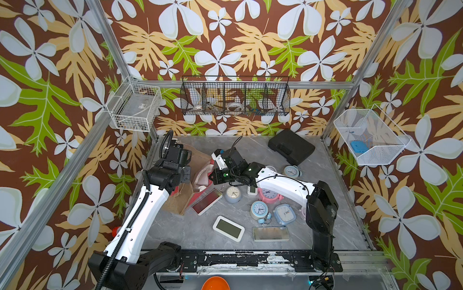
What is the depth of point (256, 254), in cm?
77.5
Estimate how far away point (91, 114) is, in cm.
68.9
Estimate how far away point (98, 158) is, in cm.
72.7
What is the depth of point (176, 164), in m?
0.549
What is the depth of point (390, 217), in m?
0.734
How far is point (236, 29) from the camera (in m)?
0.762
